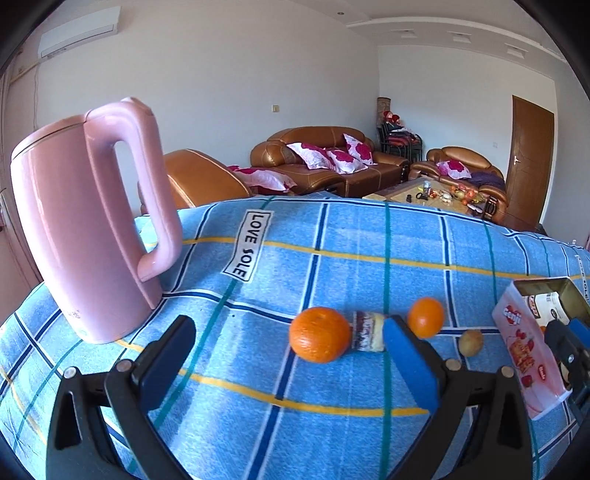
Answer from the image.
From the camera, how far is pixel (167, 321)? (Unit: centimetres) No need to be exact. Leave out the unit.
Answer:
19
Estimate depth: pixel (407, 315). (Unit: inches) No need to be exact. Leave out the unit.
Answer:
8
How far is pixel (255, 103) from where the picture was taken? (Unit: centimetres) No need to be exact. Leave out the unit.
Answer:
206
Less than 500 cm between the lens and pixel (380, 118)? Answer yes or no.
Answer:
yes
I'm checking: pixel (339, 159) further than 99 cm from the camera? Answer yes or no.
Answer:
yes
